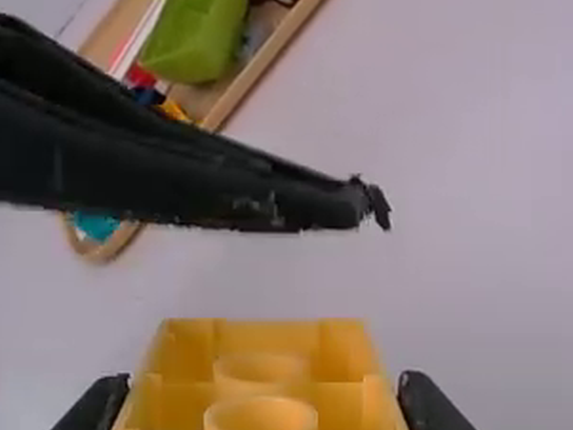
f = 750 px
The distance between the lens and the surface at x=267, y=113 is 43.9cm.
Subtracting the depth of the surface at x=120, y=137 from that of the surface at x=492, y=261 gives 20.6cm.
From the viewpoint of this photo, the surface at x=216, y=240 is 41.7cm away.
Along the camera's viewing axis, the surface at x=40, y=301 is 52.4cm out.
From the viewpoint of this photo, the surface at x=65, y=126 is 8.3cm away.
